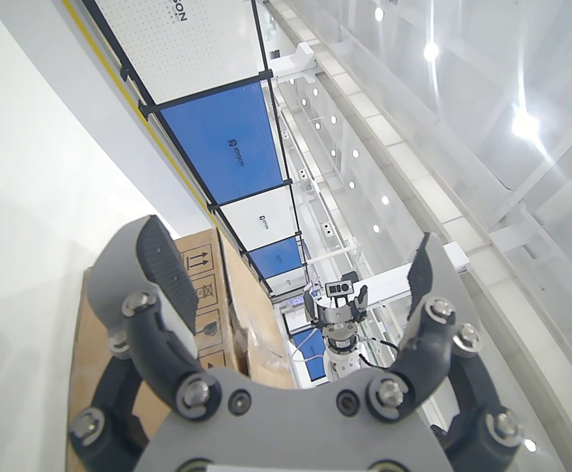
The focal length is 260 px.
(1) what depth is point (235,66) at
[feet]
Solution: 6.8 feet
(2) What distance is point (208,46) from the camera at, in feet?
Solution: 6.2 feet
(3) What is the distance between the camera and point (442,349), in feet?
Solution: 0.2 feet
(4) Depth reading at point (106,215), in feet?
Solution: 1.2 feet
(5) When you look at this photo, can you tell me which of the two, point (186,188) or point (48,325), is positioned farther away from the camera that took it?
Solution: point (186,188)
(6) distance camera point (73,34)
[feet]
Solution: 4.6 feet
